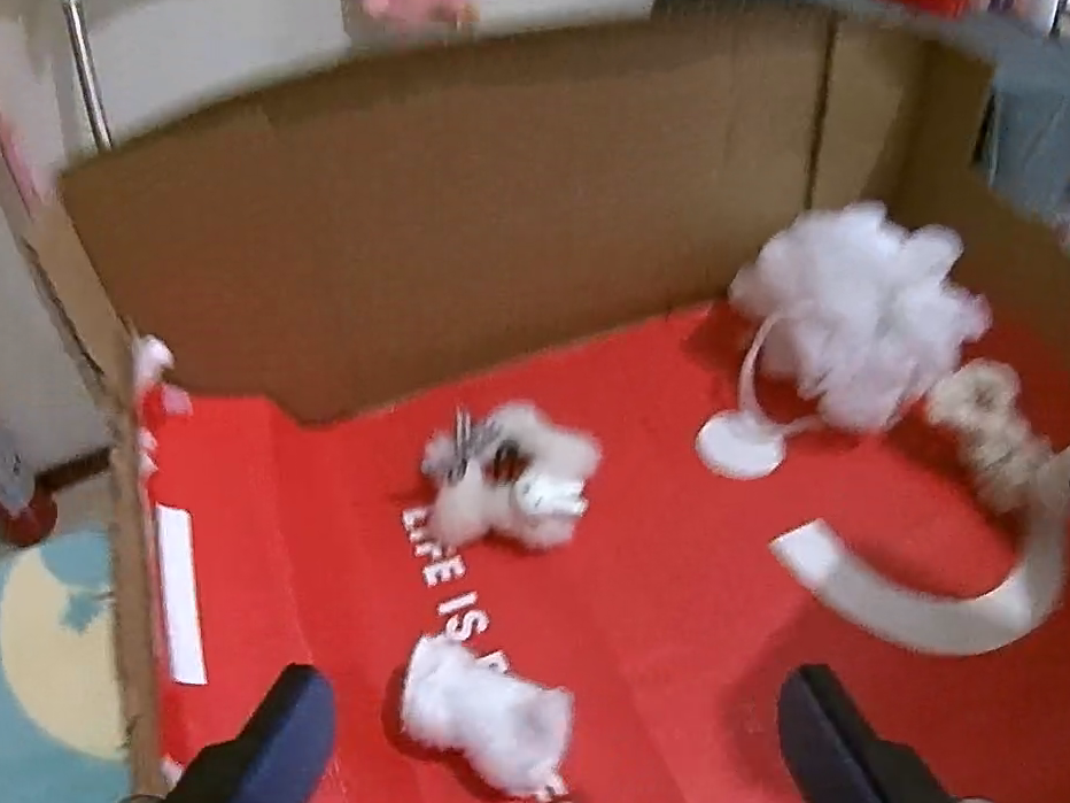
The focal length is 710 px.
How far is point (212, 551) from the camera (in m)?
0.196
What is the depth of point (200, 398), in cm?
23.2
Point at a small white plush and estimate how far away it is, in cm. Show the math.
Pixel: (511, 725)
Opposite edges: (404, 683), (564, 755)
Size in pixels = sqrt((564 - 404)^2 + (755 - 683)^2) = 175 px
Physical size: about 4.6 cm
Distance from the camera = focal length * physical size / size in pixels = 710 * 4.6 / 175 = 18.7 cm
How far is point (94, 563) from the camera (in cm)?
23.6
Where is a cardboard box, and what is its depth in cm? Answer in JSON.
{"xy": [365, 232], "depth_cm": 22.0}
